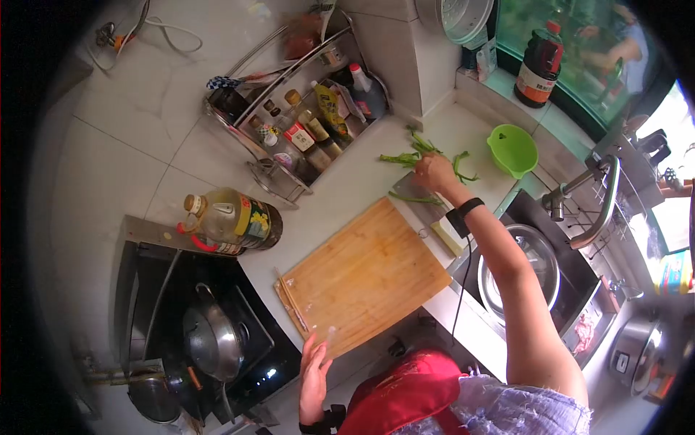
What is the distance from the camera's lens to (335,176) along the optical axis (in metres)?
0.71

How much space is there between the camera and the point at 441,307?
0.55 m

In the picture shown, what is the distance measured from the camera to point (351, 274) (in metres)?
0.61

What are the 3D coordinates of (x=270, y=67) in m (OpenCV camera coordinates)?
(-0.252, -0.420, 0.435)

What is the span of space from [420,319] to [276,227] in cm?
96.5

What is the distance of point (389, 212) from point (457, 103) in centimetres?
47.2

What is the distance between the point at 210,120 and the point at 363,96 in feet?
1.46

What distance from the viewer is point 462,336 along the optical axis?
51.6 centimetres

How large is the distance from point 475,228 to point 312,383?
43.6 centimetres

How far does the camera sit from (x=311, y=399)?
324 millimetres

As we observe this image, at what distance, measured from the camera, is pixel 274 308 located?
670mm

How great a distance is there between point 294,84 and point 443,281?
719 mm

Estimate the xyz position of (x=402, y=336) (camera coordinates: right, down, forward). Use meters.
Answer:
(0.221, 0.668, 1.239)

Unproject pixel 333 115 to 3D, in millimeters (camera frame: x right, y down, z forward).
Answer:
(-104, -344, 622)

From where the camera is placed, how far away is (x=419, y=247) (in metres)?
0.58

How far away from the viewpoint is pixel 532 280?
0.883ft

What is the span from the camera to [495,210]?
0.56 meters
